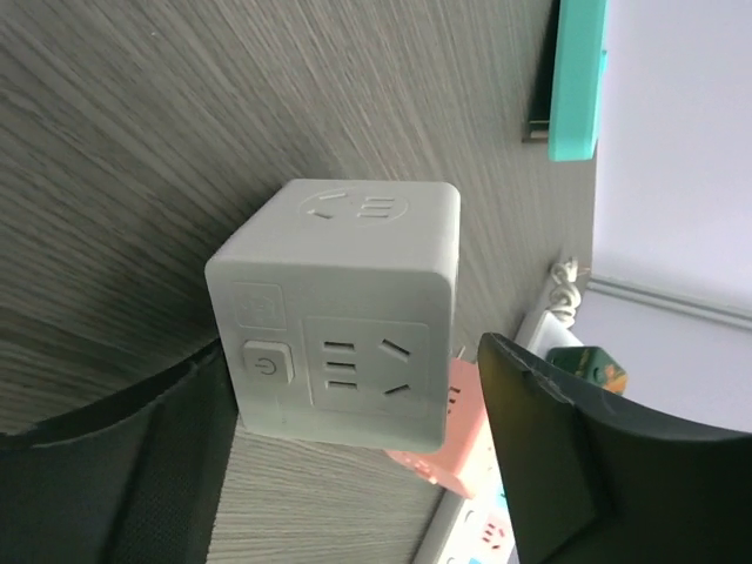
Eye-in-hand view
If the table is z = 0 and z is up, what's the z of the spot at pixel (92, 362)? About 0.0 cm
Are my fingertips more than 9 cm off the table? No
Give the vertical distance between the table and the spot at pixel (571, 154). About 3.8 cm
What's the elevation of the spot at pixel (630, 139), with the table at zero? About 3.7 cm
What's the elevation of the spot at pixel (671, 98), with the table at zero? About 7.3 cm
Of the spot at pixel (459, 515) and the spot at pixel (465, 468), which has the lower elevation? The spot at pixel (459, 515)
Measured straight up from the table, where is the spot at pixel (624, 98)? About 2.5 cm
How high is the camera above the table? About 11.4 cm
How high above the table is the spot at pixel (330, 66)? About 0.0 cm
